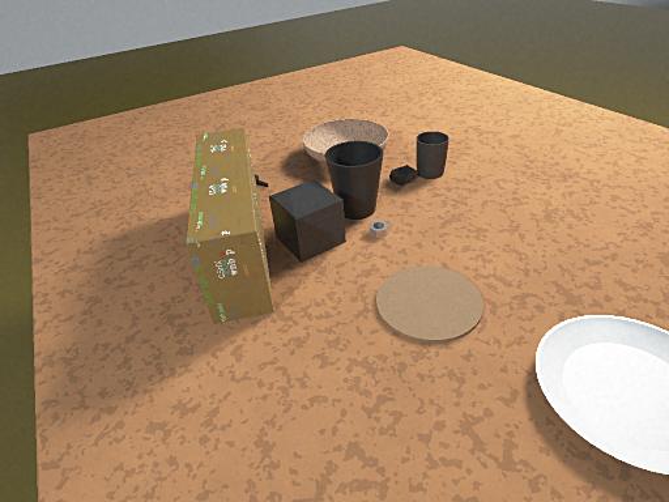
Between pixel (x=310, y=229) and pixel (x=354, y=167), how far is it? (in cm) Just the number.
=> 8.5
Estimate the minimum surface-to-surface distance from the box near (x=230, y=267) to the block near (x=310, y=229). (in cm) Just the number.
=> 1.4
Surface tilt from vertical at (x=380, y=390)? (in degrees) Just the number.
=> 90
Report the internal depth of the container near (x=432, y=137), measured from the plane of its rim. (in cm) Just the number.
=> 4.8
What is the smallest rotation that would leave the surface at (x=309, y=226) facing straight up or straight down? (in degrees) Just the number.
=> 90
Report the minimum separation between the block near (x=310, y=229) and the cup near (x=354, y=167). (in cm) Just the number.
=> 1.9
